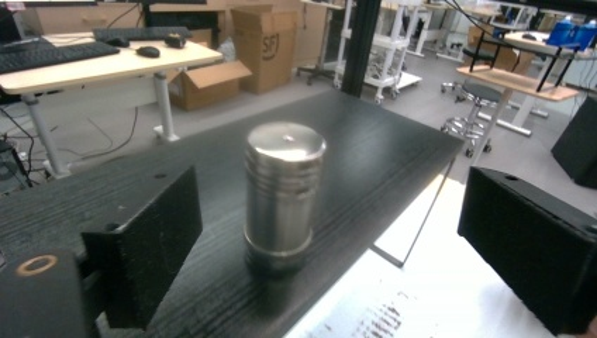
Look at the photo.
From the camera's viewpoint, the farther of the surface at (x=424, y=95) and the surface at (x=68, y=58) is the surface at (x=424, y=95).
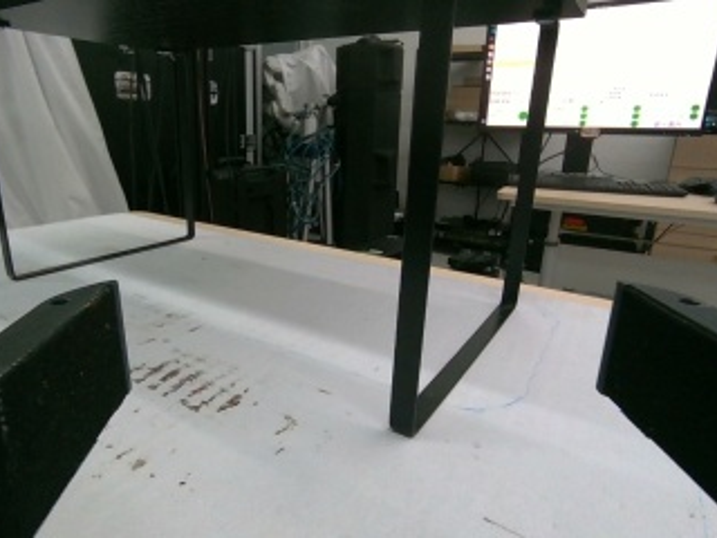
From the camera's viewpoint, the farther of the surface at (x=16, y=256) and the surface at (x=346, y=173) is the surface at (x=346, y=173).
